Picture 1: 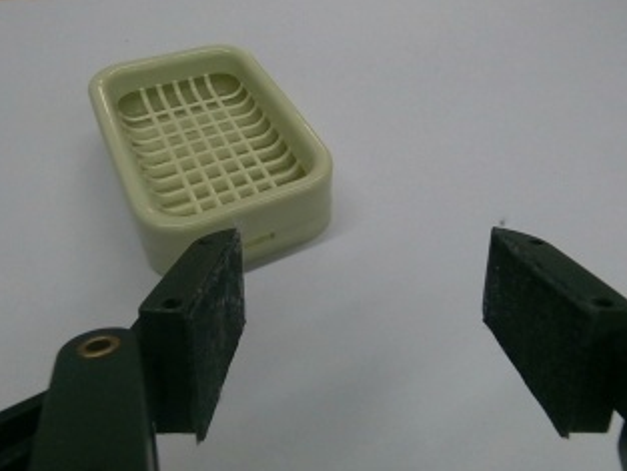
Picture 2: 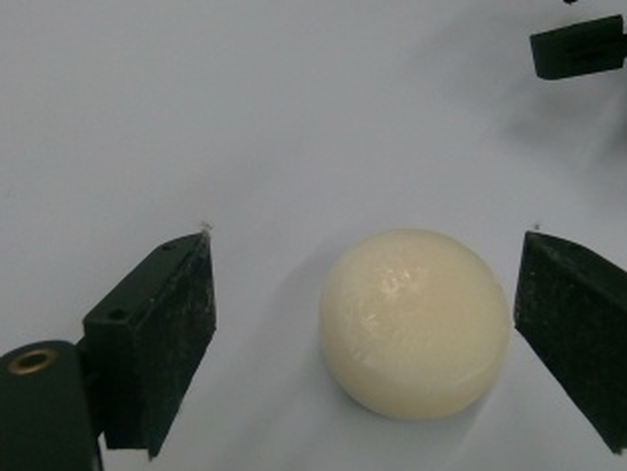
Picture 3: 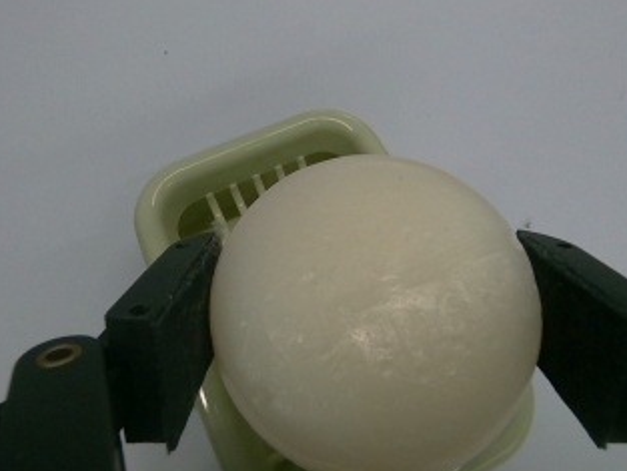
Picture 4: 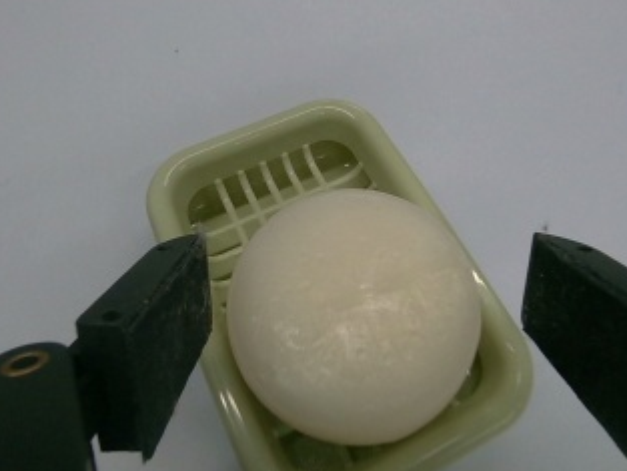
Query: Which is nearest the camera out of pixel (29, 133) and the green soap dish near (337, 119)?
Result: The green soap dish near (337, 119).
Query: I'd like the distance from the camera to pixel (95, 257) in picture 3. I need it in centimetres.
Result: 16.3 cm.
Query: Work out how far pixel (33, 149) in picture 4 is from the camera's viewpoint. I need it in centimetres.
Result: 18.8 cm.
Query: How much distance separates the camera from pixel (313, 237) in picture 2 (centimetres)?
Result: 19.8 cm.
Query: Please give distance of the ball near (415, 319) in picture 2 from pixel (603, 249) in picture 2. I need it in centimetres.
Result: 11.8 cm.
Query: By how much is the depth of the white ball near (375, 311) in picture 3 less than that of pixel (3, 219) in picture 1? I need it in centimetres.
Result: 12.4 cm.
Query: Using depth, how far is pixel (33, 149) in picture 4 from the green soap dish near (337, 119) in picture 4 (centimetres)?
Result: 13.4 cm.
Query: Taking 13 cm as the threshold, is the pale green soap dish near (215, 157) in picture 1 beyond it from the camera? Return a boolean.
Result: True
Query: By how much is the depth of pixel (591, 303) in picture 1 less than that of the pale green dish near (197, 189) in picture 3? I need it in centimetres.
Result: 7.8 cm.
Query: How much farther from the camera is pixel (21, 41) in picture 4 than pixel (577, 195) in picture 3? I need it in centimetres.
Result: 4.0 cm.
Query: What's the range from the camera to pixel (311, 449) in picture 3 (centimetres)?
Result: 7.0 cm.
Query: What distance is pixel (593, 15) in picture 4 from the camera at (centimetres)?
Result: 22.2 cm.
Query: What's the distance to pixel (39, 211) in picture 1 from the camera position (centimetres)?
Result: 19.9 cm.
